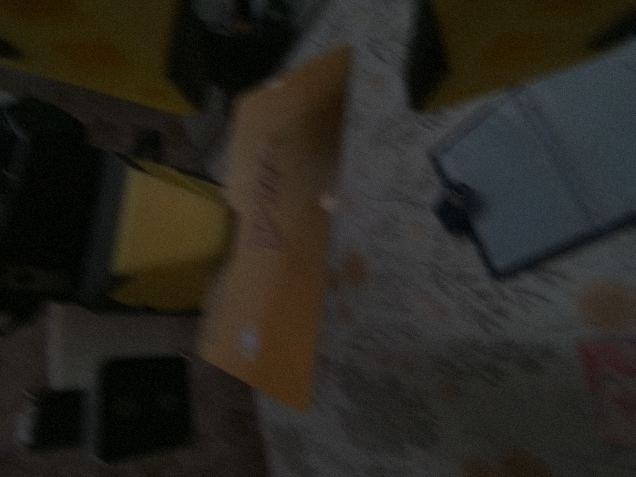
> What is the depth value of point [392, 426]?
Approx. 382 mm.
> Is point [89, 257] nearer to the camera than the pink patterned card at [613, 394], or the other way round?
Point [89, 257].
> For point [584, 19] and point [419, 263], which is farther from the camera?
Point [419, 263].
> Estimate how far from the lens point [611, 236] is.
Approx. 214 mm.
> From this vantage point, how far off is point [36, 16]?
Approx. 56 mm.
